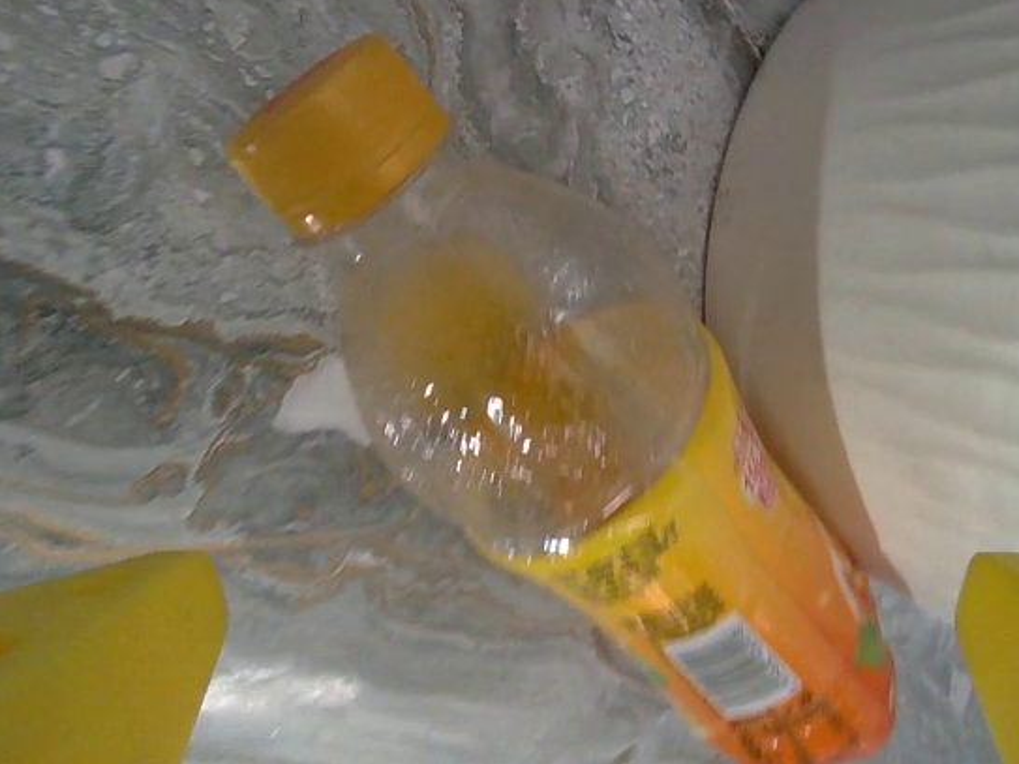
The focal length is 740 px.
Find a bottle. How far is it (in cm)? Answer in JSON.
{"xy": [545, 391], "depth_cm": 12.4}
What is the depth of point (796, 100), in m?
0.190
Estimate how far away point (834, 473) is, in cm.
18.9
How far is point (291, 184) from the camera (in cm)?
10.2
